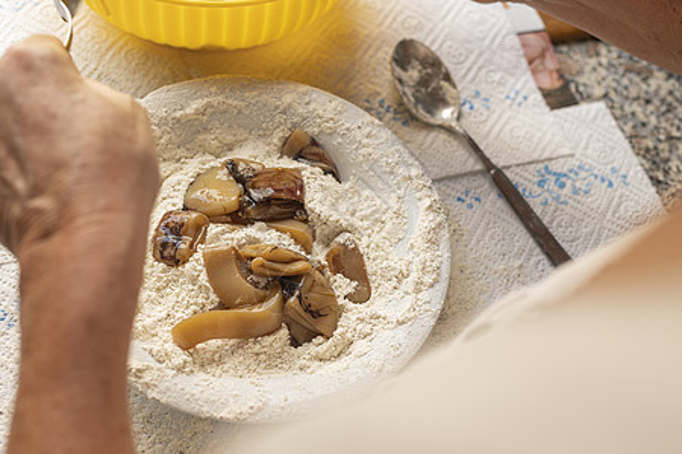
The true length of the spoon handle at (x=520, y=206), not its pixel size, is 123 mm.
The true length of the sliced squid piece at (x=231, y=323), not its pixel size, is 68 mm.
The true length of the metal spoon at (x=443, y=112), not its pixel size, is 206 mm.
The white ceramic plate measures 229 mm across.
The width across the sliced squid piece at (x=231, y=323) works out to 18 mm.
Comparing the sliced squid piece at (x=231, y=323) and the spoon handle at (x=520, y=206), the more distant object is the spoon handle.
